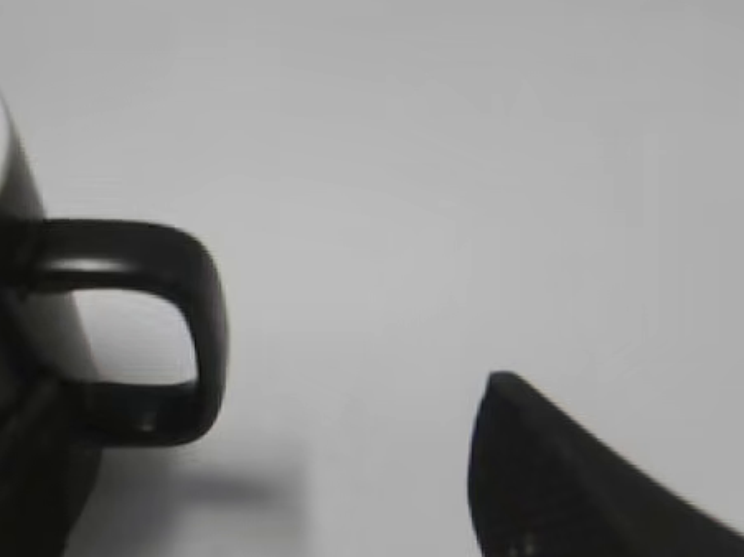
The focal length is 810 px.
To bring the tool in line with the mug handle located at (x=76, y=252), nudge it left.
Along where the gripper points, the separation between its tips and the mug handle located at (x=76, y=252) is 1.7 cm.
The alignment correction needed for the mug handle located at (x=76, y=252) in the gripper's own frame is 3.1 cm left and 2.5 cm up.
